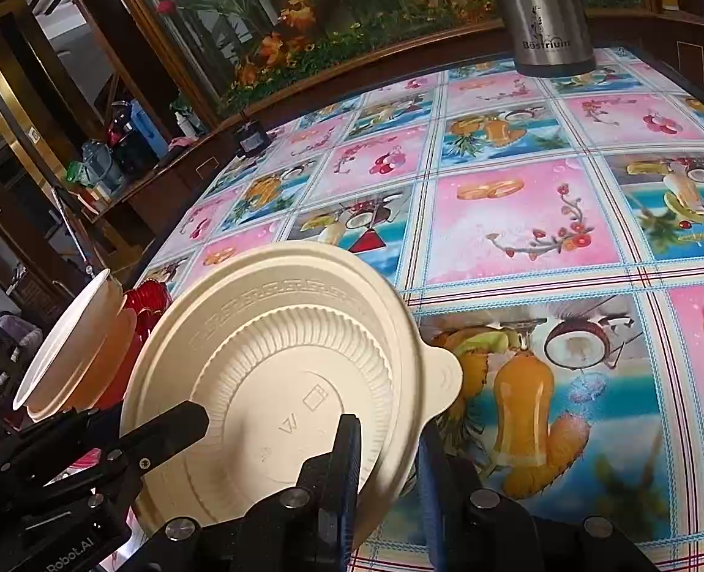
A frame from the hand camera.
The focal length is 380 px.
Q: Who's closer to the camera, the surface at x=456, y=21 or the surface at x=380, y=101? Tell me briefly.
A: The surface at x=380, y=101.
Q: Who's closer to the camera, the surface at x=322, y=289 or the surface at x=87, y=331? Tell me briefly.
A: The surface at x=322, y=289.
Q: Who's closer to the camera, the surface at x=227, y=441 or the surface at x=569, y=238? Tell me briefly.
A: The surface at x=227, y=441.
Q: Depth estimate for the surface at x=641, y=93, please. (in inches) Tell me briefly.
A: 11.8 in from the camera.
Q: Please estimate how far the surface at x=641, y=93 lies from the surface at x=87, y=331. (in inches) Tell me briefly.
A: Just about 23.1 in.
